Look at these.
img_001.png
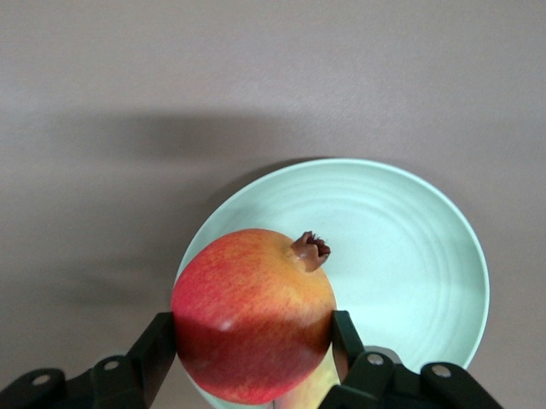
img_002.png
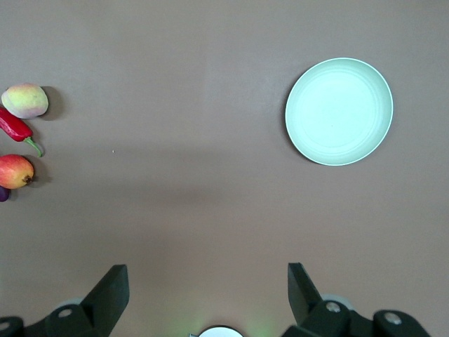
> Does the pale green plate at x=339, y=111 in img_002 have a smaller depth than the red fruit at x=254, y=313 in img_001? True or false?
False.
